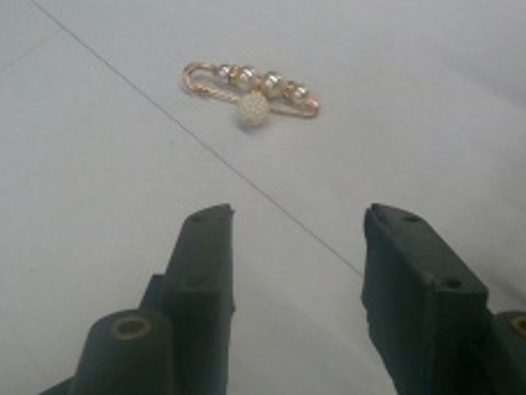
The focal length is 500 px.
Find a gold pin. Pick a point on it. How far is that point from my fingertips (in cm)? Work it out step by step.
Where the fingertips would meet: pixel (294, 248), depth ~ 11.2 cm
Gold pin: pixel (264, 93), depth ~ 19.4 cm
Ahead = object depth - fingertip depth = 19.4 - 11.2 = 8.2 cm
Right of the fingertips ~ -0.5 cm
Down from the fingertips ~ -5.5 cm
Straight-line distance = sqrt(ahead**2 + right**2 + down**2) = sqrt(8.2**2 + (-0.5)**2 + (-5.5)**2) = 9.9 cm
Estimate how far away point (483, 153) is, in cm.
17.1
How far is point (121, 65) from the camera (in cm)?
21.6
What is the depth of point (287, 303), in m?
0.156
